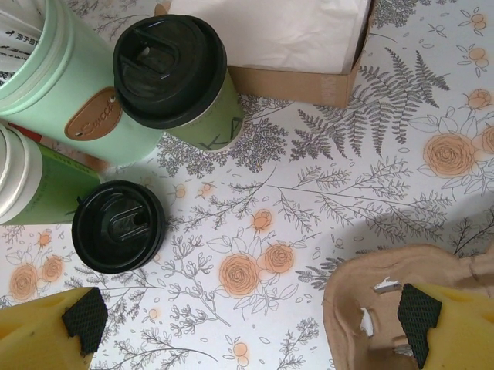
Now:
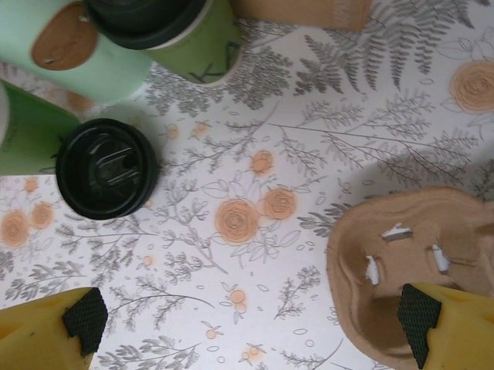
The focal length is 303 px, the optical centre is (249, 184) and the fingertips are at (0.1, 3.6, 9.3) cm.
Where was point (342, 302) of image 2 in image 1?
[339, 353]
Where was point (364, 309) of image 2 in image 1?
[361, 361]
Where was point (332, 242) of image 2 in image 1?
[327, 295]
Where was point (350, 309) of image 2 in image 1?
[347, 360]
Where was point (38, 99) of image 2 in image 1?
[67, 162]
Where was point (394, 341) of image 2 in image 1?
out of view
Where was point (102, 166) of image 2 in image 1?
[115, 222]
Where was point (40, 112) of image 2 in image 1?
[65, 174]
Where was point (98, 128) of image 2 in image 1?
[113, 188]
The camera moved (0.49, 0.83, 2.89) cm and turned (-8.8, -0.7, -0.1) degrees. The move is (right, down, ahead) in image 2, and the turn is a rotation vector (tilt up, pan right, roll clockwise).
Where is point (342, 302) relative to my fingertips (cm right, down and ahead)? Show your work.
In image 1: (339, 353)
Lens distortion: small
Corrected for the turn = (339, 353) rotated by (8.8, 0.7, 0.1) degrees = (336, 297)
Parallax in x = 336 - 342 = -6 px, too small to triangulate
Depth ≈ 19.7 cm
Right of the camera = (x - centre x) · depth / focal length = (342 - 249) · 19.7 / 303 = 6.0 cm
Down from the camera = (y - centre y) · depth / focal length = (302 - 184) · 19.7 / 303 = 7.7 cm
From the fingertips = (right, down, depth) - fingertips = (6.0, 7.7, 19.7) - (0.1, 3.6, 9.3) = (5.9, 4.1, 10.4) cm
Between the fingers? no
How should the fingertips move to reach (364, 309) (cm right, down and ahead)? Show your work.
In image 1: (361, 361)
Lens distortion: small
Corrected for the turn = (361, 361) rotated by (8.8, 0.7, 0.1) degrees = (357, 304)
Parallax in x = 357 - 364 = -7 px, too small to triangulate
Depth ≈ 21.0 cm
Right of the camera ≈ 8.1 cm
Down from the camera ≈ 8.8 cm
From the fingertips = (right, down, depth) - fingertips = (8.1, 8.8, 21.0) - (0.1, 3.6, 9.3) = (8.0, 5.2, 11.7) cm
Between the fingers? no
